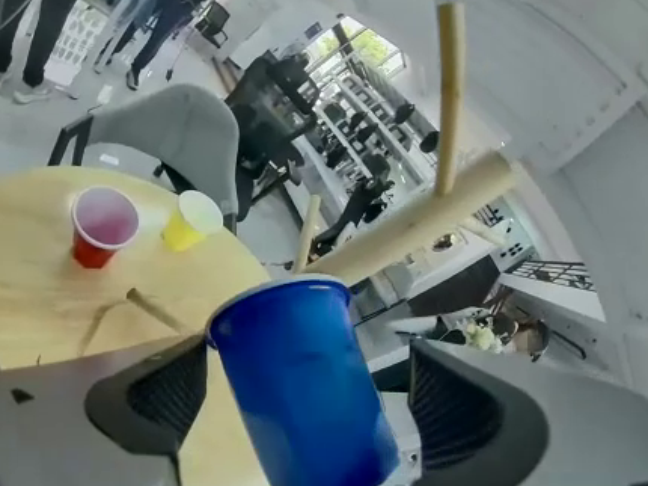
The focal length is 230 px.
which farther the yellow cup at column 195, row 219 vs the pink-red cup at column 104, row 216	the yellow cup
